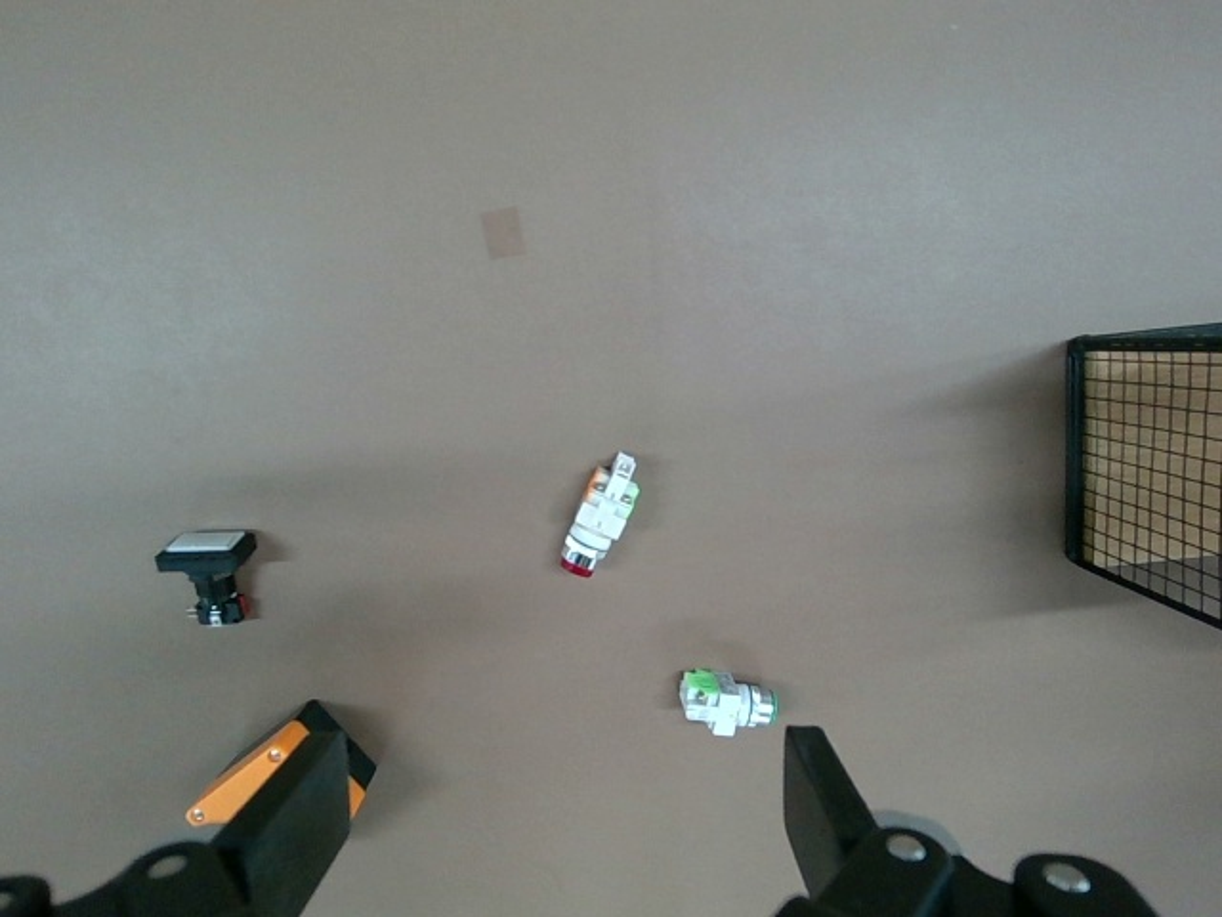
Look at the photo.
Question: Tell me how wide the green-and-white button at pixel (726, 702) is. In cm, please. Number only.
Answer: 4.2

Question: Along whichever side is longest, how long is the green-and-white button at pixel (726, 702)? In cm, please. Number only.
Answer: 6.9

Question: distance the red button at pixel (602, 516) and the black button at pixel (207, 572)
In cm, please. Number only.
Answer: 25.1

